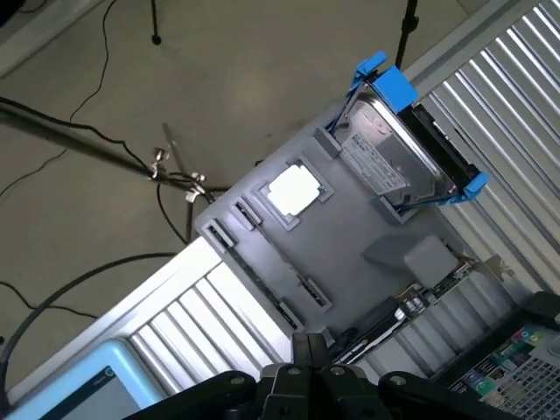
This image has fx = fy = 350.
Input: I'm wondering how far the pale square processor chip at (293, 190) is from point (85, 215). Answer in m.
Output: 1.13 m
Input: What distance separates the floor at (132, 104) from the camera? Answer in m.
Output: 1.24 m
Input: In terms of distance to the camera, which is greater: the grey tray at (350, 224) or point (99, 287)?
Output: point (99, 287)
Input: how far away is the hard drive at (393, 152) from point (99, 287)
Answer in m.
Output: 1.24 m
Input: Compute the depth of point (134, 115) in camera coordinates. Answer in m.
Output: 1.24 m
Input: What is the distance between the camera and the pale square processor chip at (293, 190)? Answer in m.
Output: 0.36 m
